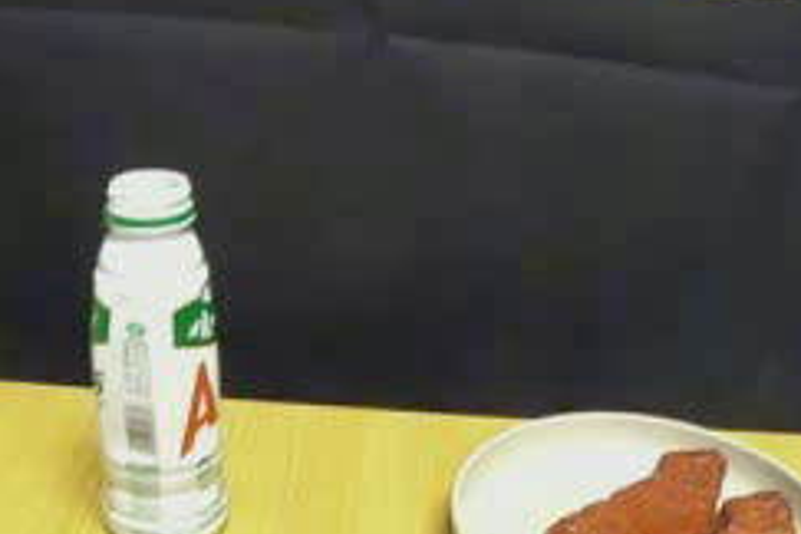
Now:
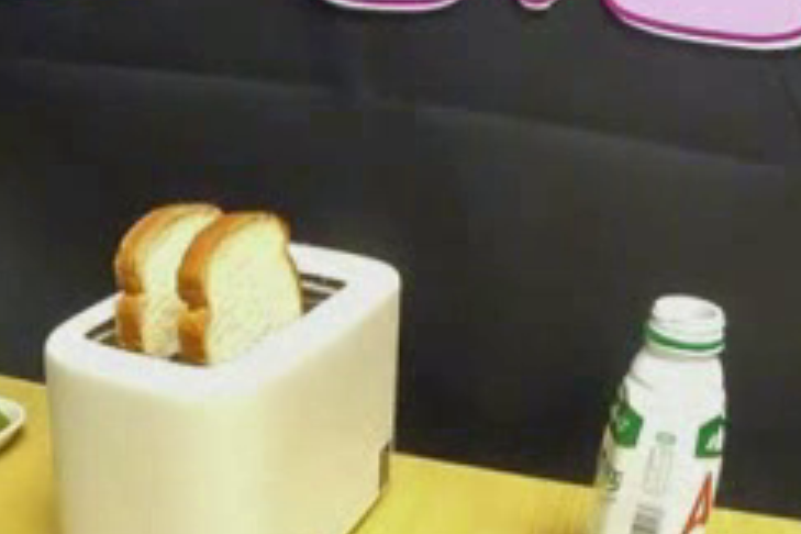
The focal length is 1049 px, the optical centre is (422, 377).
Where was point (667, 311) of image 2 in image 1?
[127, 188]
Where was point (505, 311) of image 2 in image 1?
[62, 215]
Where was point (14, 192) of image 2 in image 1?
out of view
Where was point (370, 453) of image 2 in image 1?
out of view
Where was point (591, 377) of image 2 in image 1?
hidden
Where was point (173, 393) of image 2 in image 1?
out of view
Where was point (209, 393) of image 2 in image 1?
out of view
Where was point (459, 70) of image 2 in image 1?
out of view
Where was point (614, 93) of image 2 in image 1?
out of view
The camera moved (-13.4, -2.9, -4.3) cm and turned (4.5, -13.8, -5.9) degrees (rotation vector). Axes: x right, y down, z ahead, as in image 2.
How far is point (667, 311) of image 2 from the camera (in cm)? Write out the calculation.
Same point in image 1: (127, 188)
Lens distortion: too large to triangulate
Estimated depth ≈ 51.0 cm
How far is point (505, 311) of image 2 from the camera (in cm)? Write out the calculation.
Same point in image 1: (62, 215)
Lens distortion: too large to triangulate
Estimated depth ≈ 78.3 cm
